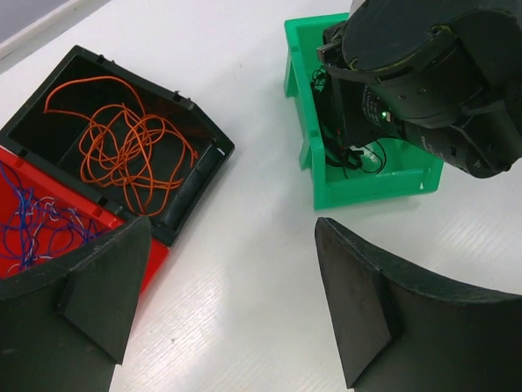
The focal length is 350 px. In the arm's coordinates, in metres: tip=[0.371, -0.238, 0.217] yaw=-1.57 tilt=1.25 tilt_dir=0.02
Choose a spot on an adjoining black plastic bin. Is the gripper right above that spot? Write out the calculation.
Adjoining black plastic bin: at (45, 139)
Where the gripper would land: (252, 274)
Offset right in the picture ≈ -0.202 m
Offset up in the picture ≈ 0.127 m
Picture right, in the arm's axes = (cos(yaw), sin(yaw)) = (cos(-1.57), sin(-1.57)) = (0.001, -1.000)
Picture up, in the arm's axes = (-sin(yaw), cos(yaw)) = (1.000, 0.001)
Move = offset right × picture right + offset up × picture up = -0.202 × (0.001, -1.000) + 0.127 × (1.000, 0.001) = (0.127, 0.202) m
Goal = tip + move = (0.371, -0.238) + (0.127, 0.202) = (0.498, -0.036) m
Length of the move = √(0.127² + 0.202²) = 0.239 m
Lined up (within 0.02 m)? 0.239 ≥ 0.02, so no
